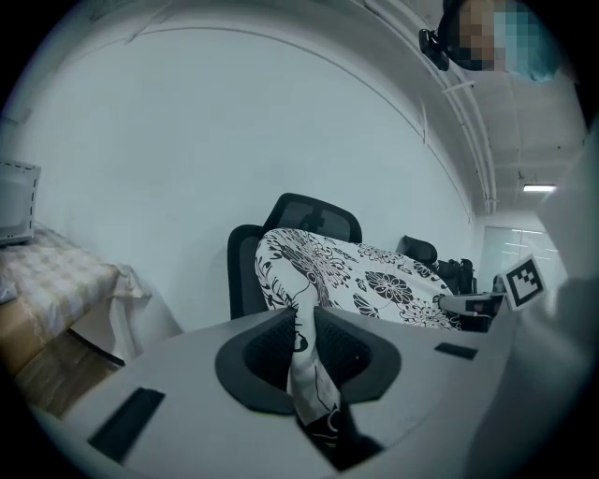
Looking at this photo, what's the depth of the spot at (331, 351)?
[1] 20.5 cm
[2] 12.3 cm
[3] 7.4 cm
3
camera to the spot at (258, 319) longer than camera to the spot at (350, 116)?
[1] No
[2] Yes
1
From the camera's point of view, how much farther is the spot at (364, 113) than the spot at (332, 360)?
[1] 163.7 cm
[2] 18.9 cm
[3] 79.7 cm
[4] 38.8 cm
2
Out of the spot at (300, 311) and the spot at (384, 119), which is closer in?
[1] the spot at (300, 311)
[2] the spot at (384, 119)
1
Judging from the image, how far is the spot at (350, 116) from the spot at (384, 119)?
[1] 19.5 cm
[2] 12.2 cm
2
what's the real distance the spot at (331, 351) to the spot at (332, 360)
0.7 cm
